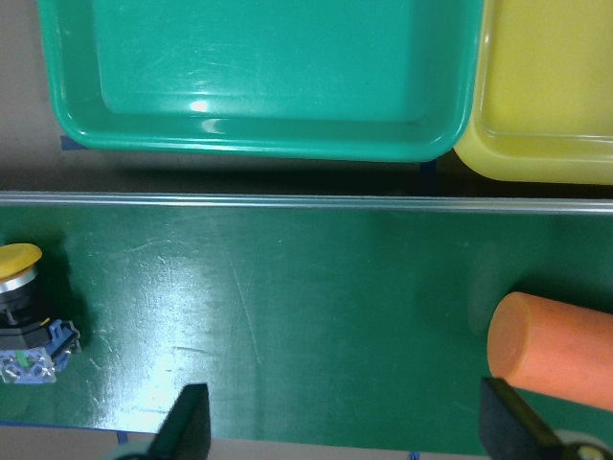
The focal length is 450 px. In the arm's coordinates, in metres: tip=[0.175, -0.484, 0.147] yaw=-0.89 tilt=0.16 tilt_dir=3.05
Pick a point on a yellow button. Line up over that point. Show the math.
Yellow button: at (20, 256)
Going straight down, the gripper lands at: (348, 298)
Gap right in the picture ≈ -0.175 m
Gap up in the picture ≈ 0.029 m
Picture right, in the arm's axes = (cos(yaw), sin(yaw)) = (cos(-0.89), sin(-0.89)) = (0.629, -0.777)
Picture up, in the arm's axes = (-sin(yaw), cos(yaw)) = (0.777, 0.629)
Move = gap right · picture right + gap up · picture up = -0.175 · (0.629, -0.777) + 0.029 · (0.777, 0.629) = (-0.088, 0.154) m
Target = tip + move = (0.175, -0.484) + (-0.088, 0.154) = (0.087, -0.330) m
Distance to move = √((-0.088)² + 0.154²) = 0.177 m
Already lined up (within 0.02 m)? 0.177 ≥ 0.02, so no
